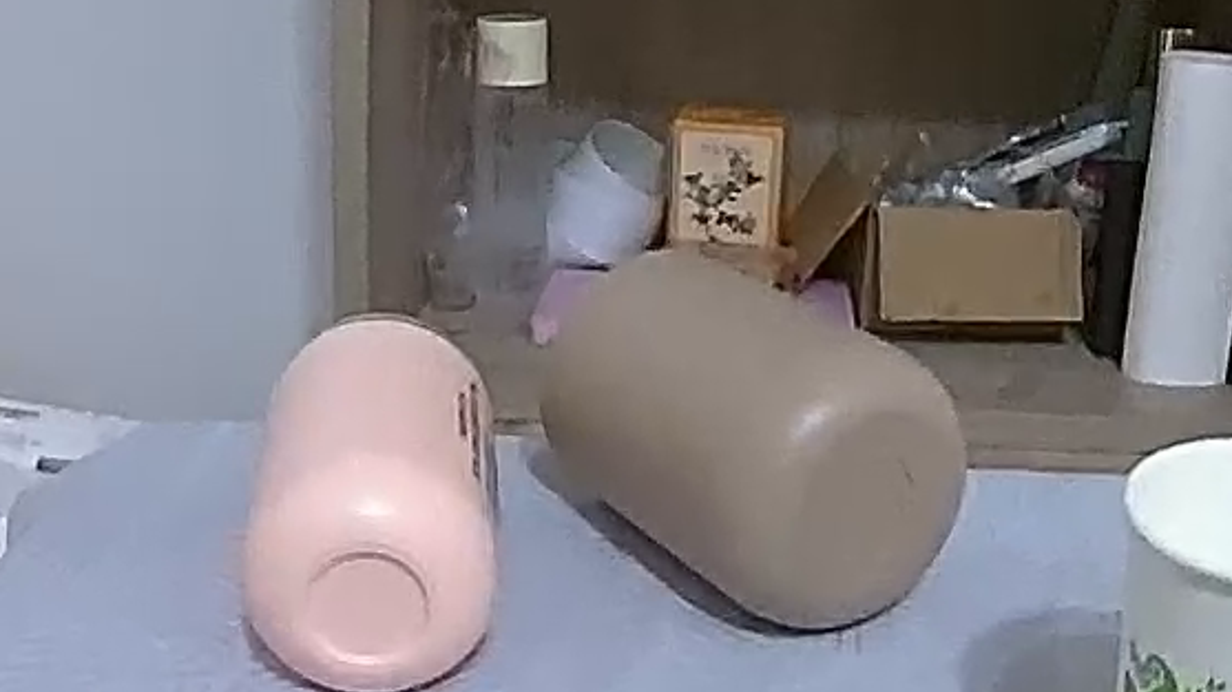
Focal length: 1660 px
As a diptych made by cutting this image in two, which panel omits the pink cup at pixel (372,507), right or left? right
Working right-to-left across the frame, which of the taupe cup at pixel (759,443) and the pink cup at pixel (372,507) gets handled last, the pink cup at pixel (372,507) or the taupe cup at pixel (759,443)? the pink cup
